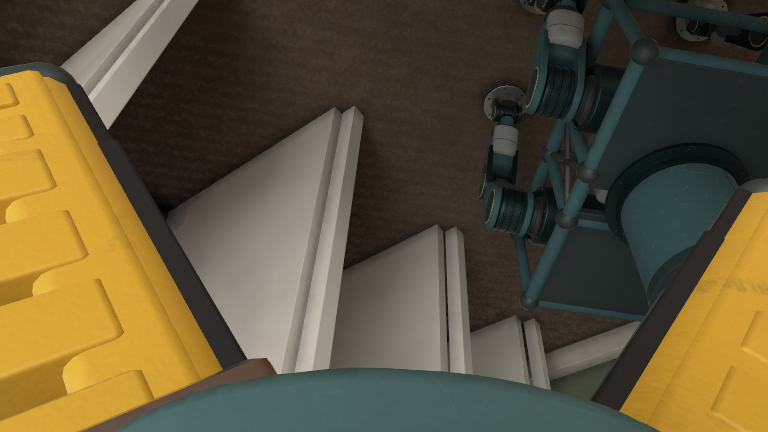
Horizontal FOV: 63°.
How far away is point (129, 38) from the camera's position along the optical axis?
916 millimetres

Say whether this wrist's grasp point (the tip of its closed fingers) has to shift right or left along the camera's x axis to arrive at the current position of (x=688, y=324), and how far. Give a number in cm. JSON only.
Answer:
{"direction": "right", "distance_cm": 3.5}

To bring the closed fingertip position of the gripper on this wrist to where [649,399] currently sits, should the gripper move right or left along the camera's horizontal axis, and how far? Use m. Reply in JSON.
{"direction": "right", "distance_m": 0.025}

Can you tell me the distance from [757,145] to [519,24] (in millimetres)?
562

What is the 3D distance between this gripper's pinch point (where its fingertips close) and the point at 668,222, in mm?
762

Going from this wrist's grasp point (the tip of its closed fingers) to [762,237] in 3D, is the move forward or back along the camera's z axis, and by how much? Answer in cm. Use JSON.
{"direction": "back", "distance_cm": 2.2}

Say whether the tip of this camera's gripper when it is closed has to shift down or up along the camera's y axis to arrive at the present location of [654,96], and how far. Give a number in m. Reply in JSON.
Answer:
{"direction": "up", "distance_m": 0.149}

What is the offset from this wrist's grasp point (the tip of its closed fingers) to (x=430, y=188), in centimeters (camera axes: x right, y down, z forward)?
(11.0, -6.3, 143.6)

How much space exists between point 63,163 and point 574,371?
77.25 inches

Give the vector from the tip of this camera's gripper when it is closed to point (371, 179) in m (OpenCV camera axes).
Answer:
(-0.035, -0.085, 1.427)

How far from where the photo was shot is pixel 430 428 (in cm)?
4.3

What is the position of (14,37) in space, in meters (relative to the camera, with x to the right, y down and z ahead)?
(-0.786, -0.380, 1.345)

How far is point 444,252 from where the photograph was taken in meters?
1.692

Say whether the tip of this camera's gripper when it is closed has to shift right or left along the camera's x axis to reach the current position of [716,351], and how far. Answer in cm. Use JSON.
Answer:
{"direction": "right", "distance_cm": 3.6}

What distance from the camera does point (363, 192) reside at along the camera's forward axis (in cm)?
157.3

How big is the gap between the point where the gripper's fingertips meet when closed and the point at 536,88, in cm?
81.6

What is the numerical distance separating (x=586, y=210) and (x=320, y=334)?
1.441ft

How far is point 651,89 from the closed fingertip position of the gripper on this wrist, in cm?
78.0

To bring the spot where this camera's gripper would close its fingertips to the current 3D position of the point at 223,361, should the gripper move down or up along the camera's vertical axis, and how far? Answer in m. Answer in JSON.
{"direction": "down", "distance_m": 0.020}

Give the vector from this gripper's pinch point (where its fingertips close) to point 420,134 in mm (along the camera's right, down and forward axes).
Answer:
(80, -183, 1335)
